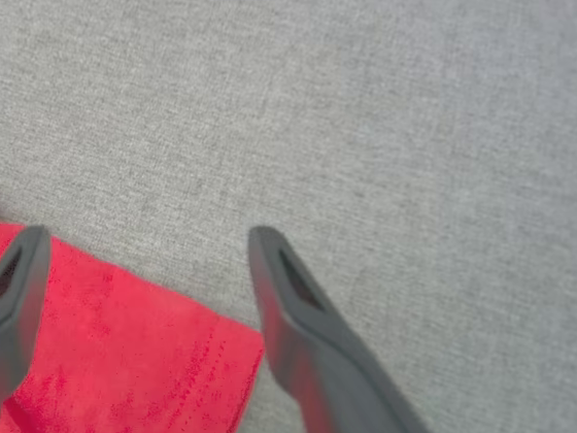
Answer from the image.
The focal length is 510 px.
Depth of the point at (427, 375) from the viewer? Answer in mm. -> 195 mm
I'd like the distance from the camera to the point at (62, 23). Answer in mm. -> 215 mm
Need depth of the point at (15, 17) from the camera. Answer in mm. -> 213 mm
Which is farther away in this picture, the point at (99, 418) or the point at (270, 165)? -> The point at (270, 165)
Give the 3D distance separating the point at (62, 23) and the point at (383, 151). Answer in mm. -> 153 mm
Under 400 mm from the camera, the point at (383, 151)? Return a boolean. -> True
How far from the camera would you say the point at (196, 93) is? Answer in mm. -> 213 mm
